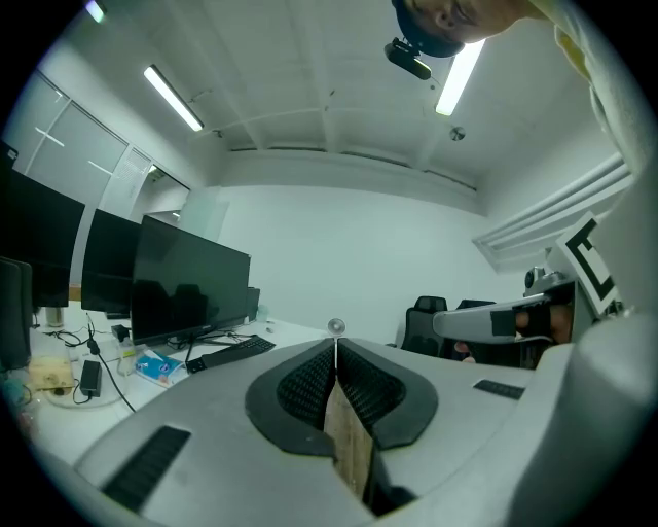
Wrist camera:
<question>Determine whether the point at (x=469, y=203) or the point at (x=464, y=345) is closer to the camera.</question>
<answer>point at (x=464, y=345)</answer>
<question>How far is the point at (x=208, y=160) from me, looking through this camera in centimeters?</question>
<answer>222</answer>
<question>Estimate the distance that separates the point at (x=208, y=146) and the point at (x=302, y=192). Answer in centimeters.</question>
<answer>228</answer>
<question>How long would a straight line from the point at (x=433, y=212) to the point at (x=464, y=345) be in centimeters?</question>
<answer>240</answer>
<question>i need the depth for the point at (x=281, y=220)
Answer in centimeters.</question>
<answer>210</answer>
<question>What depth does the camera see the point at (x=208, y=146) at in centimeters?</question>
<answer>209</answer>
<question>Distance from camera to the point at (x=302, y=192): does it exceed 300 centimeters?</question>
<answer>No</answer>
